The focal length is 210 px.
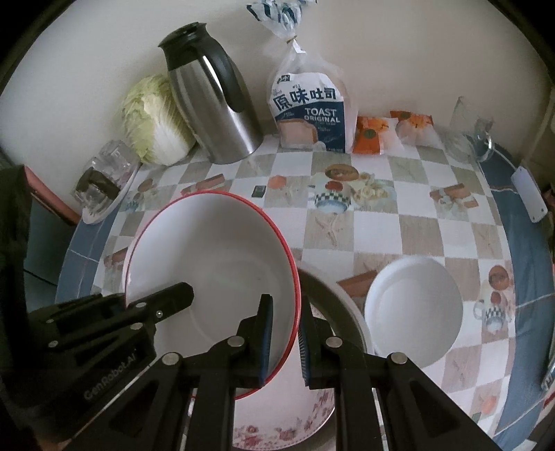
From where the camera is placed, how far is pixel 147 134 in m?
0.31

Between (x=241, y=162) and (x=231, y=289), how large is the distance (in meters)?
0.29

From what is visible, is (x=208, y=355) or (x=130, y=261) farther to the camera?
(x=130, y=261)

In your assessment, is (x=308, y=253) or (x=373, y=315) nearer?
(x=373, y=315)

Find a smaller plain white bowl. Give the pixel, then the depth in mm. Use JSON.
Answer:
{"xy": [413, 309], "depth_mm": 194}

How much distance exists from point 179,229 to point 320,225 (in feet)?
0.65

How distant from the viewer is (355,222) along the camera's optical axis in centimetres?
27.8

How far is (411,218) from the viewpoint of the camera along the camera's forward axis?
263 mm

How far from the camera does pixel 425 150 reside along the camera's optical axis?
309mm

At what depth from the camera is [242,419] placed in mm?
169

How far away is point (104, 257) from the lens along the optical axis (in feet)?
1.18

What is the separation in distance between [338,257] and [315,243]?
36 mm

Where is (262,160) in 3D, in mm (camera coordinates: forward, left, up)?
(365, 34, 152)

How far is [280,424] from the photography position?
0.16m

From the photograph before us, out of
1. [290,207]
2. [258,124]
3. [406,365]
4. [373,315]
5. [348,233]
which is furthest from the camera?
[258,124]

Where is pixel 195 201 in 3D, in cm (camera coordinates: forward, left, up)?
(12.1, 5.3, 2.7)

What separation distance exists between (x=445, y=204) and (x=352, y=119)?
0.656 feet

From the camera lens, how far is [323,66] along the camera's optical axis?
22.1 cm
